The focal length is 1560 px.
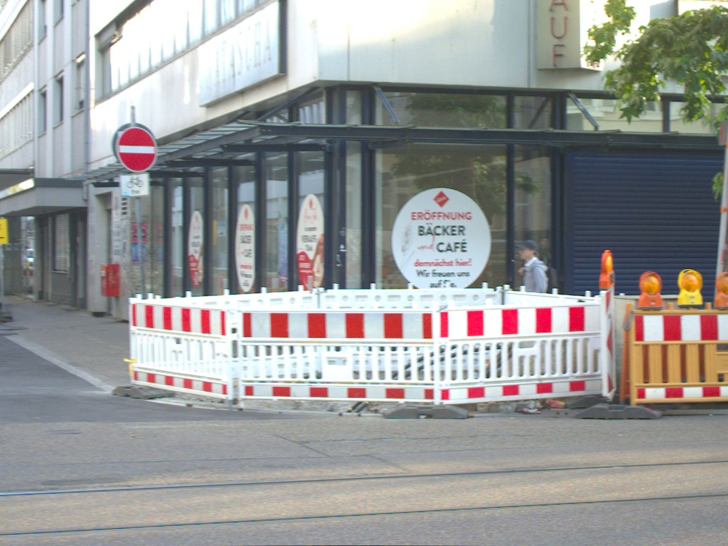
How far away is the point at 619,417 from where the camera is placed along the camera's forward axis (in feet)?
49.6

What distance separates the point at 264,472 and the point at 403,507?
71.5 inches

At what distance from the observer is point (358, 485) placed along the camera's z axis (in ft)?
33.7

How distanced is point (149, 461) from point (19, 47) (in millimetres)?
52743

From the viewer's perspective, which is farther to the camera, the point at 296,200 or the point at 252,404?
the point at 296,200

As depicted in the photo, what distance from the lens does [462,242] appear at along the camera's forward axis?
2073 cm

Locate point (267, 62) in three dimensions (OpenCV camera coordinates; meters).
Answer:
(-1.37, -2.97, 22.11)

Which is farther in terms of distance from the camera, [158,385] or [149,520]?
[158,385]

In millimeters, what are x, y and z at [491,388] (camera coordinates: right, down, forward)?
(1253, 1134, 15358)

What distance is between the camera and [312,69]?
2052 centimetres

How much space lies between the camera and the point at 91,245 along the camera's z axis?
4265 centimetres

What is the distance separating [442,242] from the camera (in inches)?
813

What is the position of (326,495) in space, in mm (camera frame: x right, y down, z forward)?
(-232, 1392, 9811)

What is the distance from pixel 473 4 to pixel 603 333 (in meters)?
6.05

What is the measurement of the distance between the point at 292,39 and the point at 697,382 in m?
8.19

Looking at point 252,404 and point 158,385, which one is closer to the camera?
point 252,404

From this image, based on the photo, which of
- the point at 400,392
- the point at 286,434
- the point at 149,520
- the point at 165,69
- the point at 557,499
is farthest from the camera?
the point at 165,69

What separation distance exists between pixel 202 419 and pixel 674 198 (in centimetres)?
938

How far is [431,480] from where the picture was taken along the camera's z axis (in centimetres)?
1064

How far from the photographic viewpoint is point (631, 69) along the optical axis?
20.9 metres

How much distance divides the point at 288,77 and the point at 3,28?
50.4m

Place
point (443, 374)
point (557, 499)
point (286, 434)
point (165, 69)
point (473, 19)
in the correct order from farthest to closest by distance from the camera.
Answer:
point (165, 69), point (473, 19), point (443, 374), point (286, 434), point (557, 499)

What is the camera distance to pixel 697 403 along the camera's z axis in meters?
15.3
